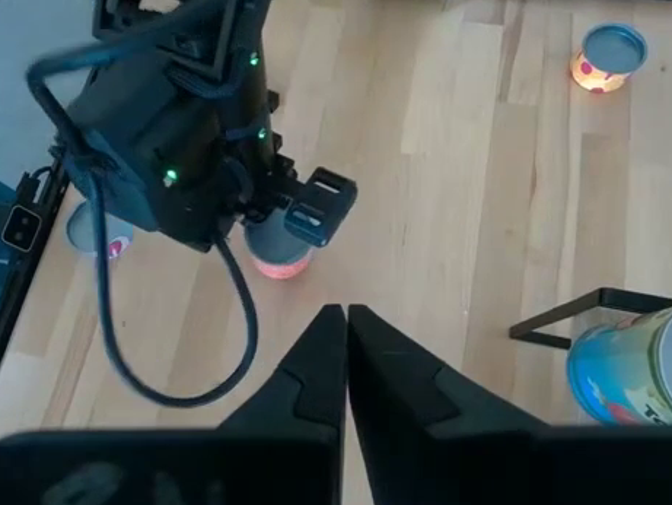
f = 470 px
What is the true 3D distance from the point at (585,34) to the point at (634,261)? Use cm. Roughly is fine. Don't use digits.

Twenty-eight centimetres

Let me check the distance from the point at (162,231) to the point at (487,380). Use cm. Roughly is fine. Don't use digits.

Thirty-four centimetres

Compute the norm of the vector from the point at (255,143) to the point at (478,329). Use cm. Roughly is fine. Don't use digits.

Thirty centimetres

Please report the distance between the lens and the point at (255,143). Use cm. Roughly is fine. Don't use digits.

Thirty centimetres

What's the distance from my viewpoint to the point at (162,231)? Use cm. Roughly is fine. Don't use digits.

Twenty-six centimetres

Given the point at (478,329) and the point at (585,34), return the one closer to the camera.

The point at (478,329)

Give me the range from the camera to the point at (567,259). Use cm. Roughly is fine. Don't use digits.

Fifty centimetres

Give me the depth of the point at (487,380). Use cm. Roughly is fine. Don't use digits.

Forty-six centimetres

